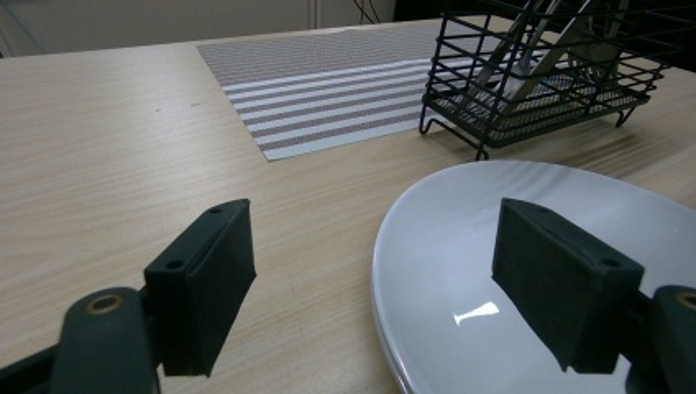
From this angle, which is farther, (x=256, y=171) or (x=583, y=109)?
(x=583, y=109)

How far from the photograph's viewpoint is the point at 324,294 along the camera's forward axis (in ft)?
0.57

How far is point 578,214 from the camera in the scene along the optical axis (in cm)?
21.6

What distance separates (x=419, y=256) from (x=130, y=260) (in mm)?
149

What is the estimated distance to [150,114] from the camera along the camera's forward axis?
308 mm

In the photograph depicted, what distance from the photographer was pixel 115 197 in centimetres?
22.0

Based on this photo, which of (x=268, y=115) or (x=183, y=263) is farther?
(x=268, y=115)

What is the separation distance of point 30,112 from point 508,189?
0.38 meters

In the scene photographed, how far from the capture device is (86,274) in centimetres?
17.5

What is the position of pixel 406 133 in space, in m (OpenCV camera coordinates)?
(0.050, -0.055, 0.304)

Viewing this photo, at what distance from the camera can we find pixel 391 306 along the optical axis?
149mm

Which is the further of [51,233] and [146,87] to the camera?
[146,87]

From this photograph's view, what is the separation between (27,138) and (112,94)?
0.09 meters

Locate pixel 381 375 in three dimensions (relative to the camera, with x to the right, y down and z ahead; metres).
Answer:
(0.014, 0.073, 0.146)

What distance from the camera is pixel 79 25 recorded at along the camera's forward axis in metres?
1.28

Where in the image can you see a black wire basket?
(532, 91)

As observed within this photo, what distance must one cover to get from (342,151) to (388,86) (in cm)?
14.5

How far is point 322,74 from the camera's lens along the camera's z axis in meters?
0.40
